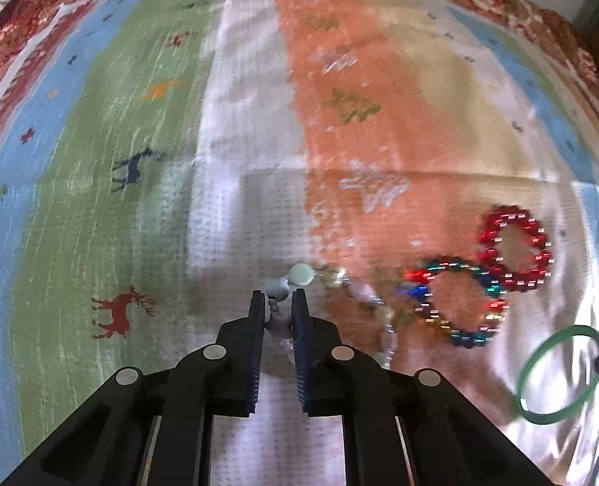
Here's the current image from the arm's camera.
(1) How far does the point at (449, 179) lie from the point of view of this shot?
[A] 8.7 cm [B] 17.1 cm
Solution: B
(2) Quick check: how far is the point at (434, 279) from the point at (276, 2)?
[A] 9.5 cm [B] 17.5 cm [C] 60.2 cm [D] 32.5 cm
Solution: D
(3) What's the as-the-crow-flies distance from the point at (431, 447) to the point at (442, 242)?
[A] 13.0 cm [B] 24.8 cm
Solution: A
